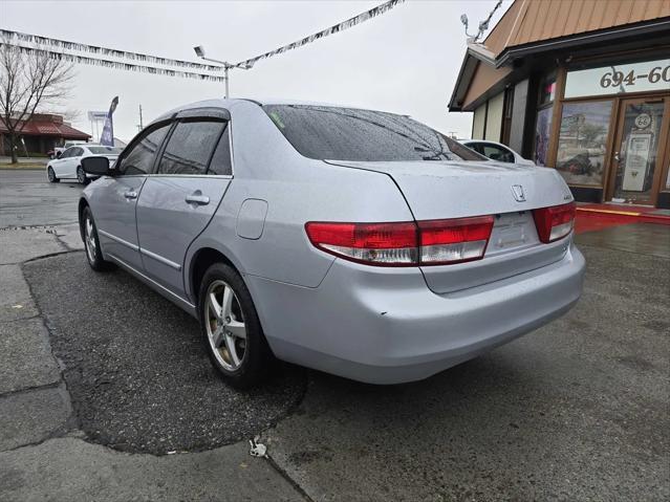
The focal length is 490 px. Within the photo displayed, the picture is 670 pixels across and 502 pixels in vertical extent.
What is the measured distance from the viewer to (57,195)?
14.1 metres

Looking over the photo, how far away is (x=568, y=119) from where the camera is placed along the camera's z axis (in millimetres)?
11600

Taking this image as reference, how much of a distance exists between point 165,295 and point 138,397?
0.95m

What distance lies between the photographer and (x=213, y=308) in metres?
2.75

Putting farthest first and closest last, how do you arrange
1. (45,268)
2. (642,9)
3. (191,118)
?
1. (642,9)
2. (45,268)
3. (191,118)

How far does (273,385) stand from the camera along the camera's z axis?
2724 mm

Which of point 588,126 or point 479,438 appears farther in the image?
point 588,126

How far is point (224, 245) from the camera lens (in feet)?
8.14

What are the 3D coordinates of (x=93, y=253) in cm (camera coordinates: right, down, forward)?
(-245, 2, 500)

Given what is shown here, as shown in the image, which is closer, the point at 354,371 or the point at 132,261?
the point at 354,371

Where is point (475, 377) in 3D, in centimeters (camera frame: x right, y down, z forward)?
(84, 76, 294)

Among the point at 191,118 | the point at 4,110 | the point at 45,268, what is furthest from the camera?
the point at 4,110

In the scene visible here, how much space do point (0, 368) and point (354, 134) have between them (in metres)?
2.49

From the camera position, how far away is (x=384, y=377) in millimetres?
2002

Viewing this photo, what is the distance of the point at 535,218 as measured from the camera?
247 cm

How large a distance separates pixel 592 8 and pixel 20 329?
11.4 metres

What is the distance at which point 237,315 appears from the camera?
259 centimetres

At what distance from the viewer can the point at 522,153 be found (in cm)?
1407

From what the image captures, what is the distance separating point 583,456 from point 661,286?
11.7 ft

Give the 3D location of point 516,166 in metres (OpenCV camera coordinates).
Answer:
(1.04, -0.49, 2.83)

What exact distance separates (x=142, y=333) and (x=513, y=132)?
45.0 feet

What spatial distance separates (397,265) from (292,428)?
1005 millimetres

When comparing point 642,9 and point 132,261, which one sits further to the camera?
point 642,9
